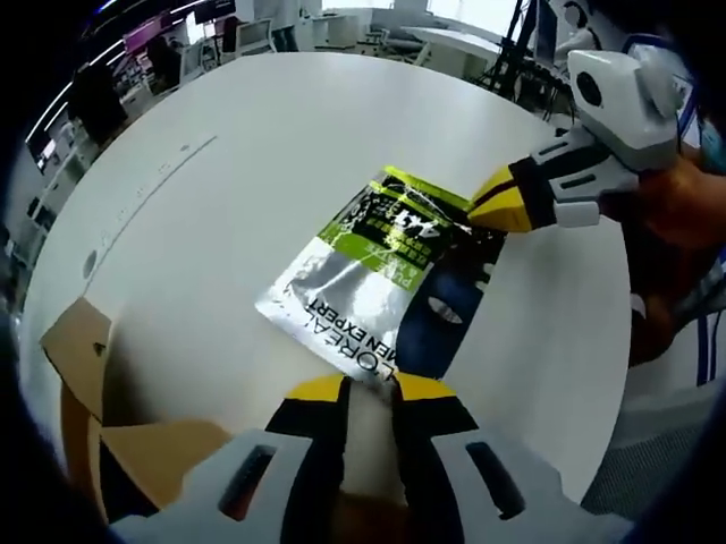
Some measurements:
Of the surface at <330, 82> and the surface at <501, 192>, the camera is closer to the surface at <501, 192>.
The depth of the surface at <480, 79> is 154 cm.
The distance from the surface at <330, 82> to the surface at <484, 212> is 35 cm.
From where the picture was taken, the surface at <554, 143> is about 12 cm away.
In the real scene, the surface at <556, 391> and the surface at <501, 192> are separated by 15 cm, point to point.
As the crow flies, the surface at <480, 79> to the surface at <253, 230> is 249 cm.
The surface at <484, 212> has a depth from the camera of 15 cm.
Along the camera's viewing axis, the surface at <556, 391> is 12 cm out.
